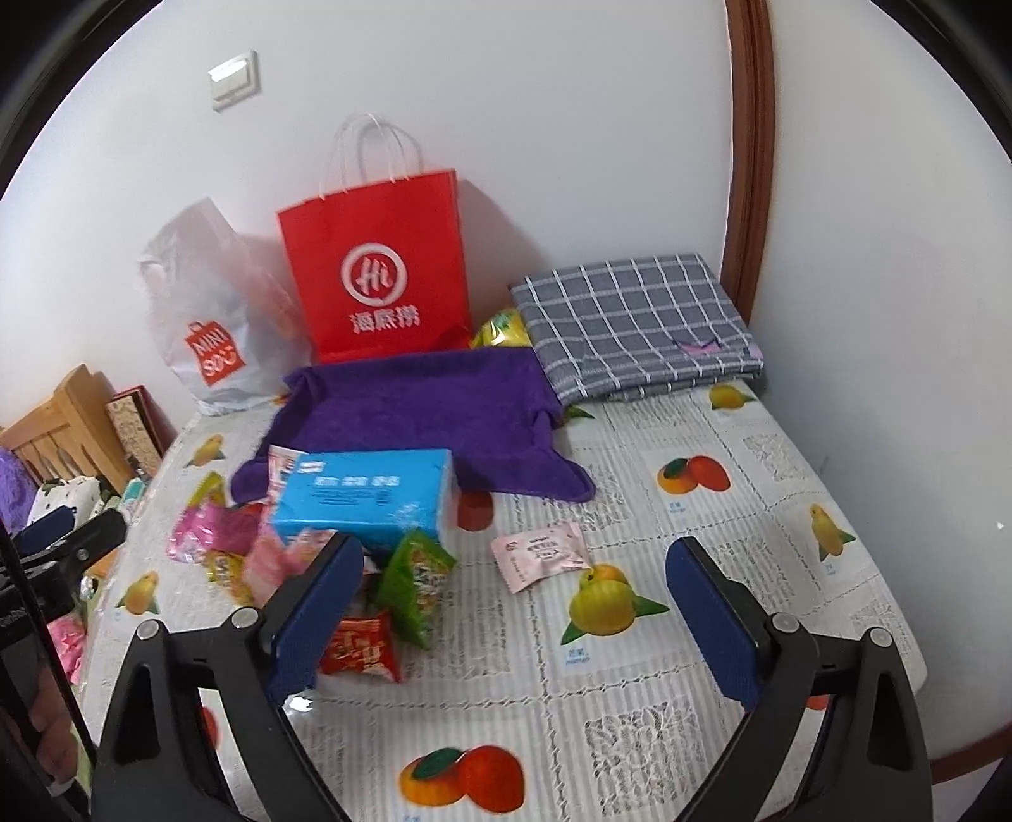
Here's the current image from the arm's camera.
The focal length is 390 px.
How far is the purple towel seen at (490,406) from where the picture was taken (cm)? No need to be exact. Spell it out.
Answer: forty-seven centimetres
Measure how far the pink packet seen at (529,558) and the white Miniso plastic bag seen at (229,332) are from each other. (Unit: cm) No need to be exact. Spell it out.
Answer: forty-eight centimetres
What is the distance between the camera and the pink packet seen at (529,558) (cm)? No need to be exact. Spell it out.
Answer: twenty-nine centimetres
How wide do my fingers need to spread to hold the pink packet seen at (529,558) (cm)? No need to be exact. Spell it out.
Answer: four centimetres
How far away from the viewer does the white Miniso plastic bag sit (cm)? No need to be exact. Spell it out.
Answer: forty-two centimetres
